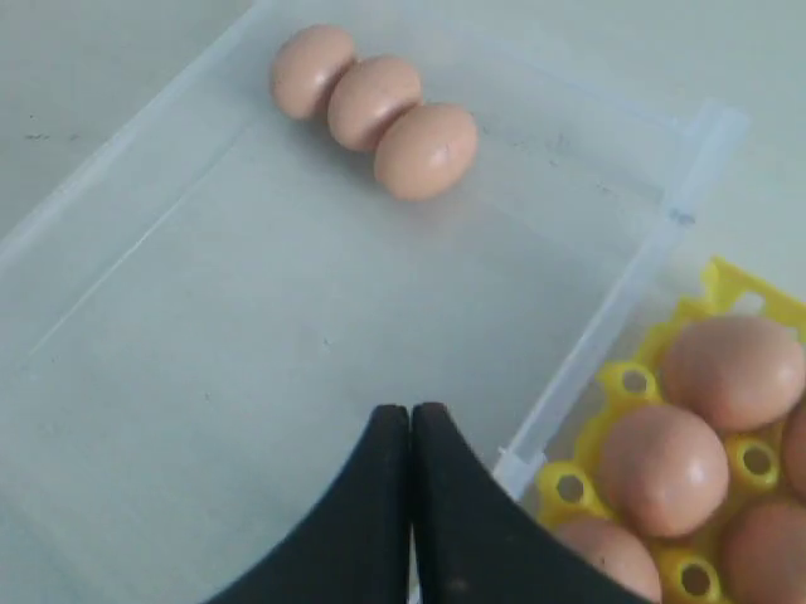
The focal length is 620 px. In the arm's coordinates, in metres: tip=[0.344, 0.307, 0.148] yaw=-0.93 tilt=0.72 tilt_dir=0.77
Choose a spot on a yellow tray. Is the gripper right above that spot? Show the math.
Yellow tray: at (573, 483)
Spot straight below the gripper: (438, 486)
Offset right in the image ≈ 0.053 m
Offset up in the image ≈ 0.001 m
Image right, in the arm's axes = (cos(yaw), sin(yaw)) = (cos(-0.93), sin(-0.93)) = (0.598, -0.802)
Image up, in the arm's axes = (-sin(yaw), cos(yaw)) = (0.802, 0.598)
Move = offset right × image right + offset up × image up = 0.053 × (0.598, -0.802) + 0.001 × (0.802, 0.598) = (0.032, -0.042) m
Target = tip + move = (0.344, 0.307) + (0.032, -0.042) = (0.376, 0.265) m
Length of the move = √(0.032² + (-0.042)²) = 0.053 m
Lined up (within 0.02 m)? 0.053 ≥ 0.02, so no
